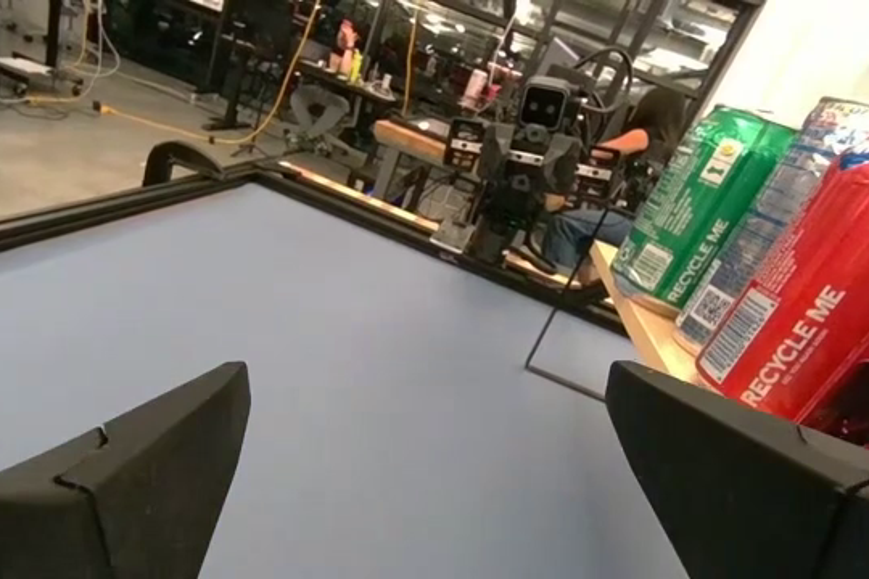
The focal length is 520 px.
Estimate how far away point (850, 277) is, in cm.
19.3
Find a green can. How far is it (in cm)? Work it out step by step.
Pixel: (728, 153)
Edge pixels: (635, 300), (754, 114)
Apparent size = sqrt((754 - 635)^2 + (300 - 114)^2) = 221 px
True size ≈ 12.8 cm
Depth = focal length * true size / apparent size = 520 * 12.8 / 221 = 30.1 cm
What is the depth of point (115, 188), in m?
2.716
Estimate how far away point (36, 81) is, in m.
3.656
